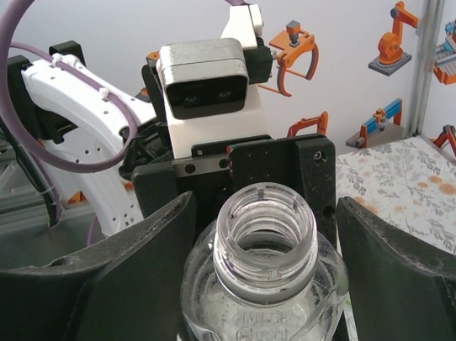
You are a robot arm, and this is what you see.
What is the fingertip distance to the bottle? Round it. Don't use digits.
four centimetres
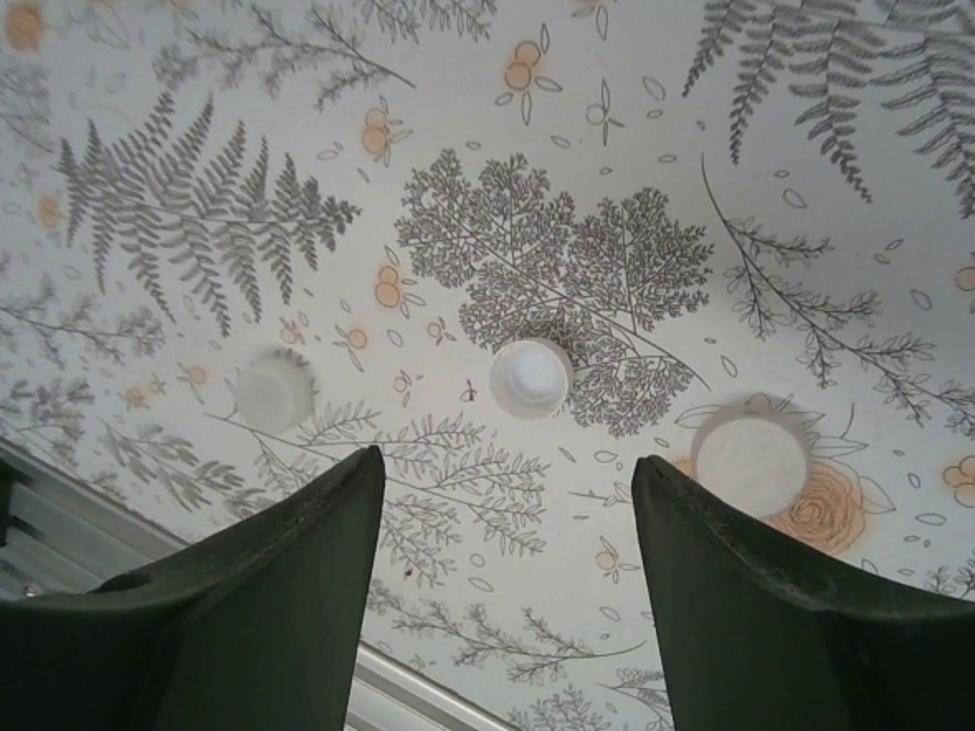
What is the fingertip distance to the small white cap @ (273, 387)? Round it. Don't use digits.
sixteen centimetres
